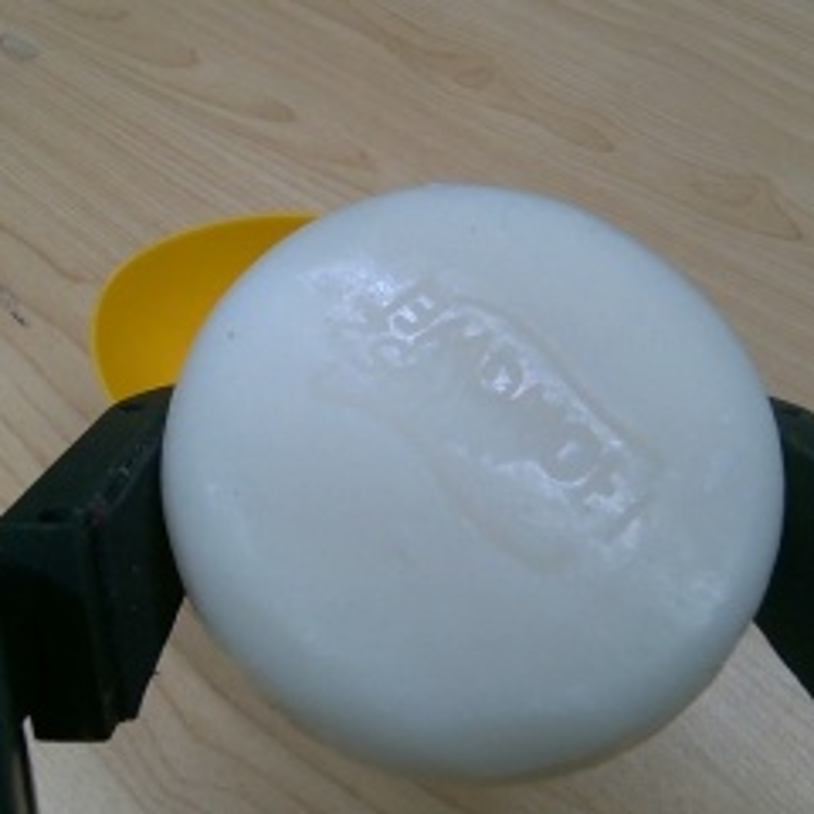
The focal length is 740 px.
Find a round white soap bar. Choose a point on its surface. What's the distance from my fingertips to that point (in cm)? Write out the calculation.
Where the fingertips would meet: at (447, 449), depth ~ 11.2 cm
Round white soap bar: at (473, 442), depth ~ 6.9 cm
Forward = object depth - fingertip depth = 6.9 - 11.2 = -4.3 cm
Right of the fingertips ~ -0.1 cm
Down from the fingertips ~ -0.3 cm
Total distance = sqrt(forward**2 + right**2 + down**2) = sqrt((-4.3)**2 + (-0.1)**2 + (-0.3)**2) = 4.3 cm
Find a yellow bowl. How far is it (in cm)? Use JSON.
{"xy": [164, 289], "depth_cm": 16.5}
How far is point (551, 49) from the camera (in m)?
0.28
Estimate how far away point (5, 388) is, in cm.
21.0
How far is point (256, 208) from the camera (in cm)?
24.1
